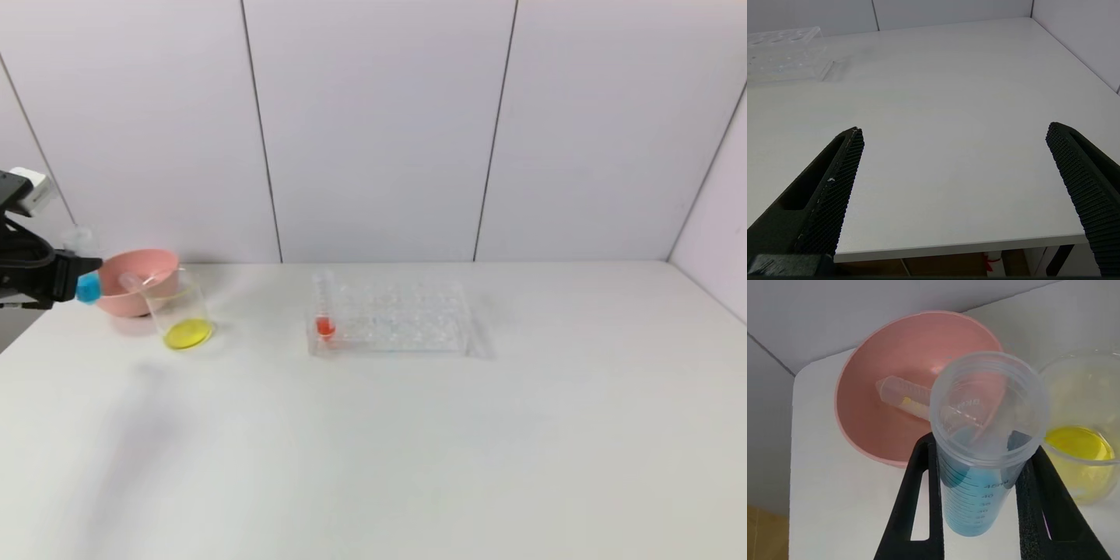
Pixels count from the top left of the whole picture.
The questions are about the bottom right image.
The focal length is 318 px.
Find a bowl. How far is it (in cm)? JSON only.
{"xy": [873, 403], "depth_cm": 31.2}
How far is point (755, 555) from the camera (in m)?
1.160
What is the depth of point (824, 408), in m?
0.376
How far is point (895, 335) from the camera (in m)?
0.300
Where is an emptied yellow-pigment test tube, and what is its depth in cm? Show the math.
Location: (905, 398)
Opposite edges: (900, 409), (910, 381)
Size in pixels = √((910 - 900)² + (409 - 381)²) = 30 px
Real size ≈ 2.8 cm
Depth = focal length · real size / size in pixels = 318 · 2.8 / 30 = 29.7 cm
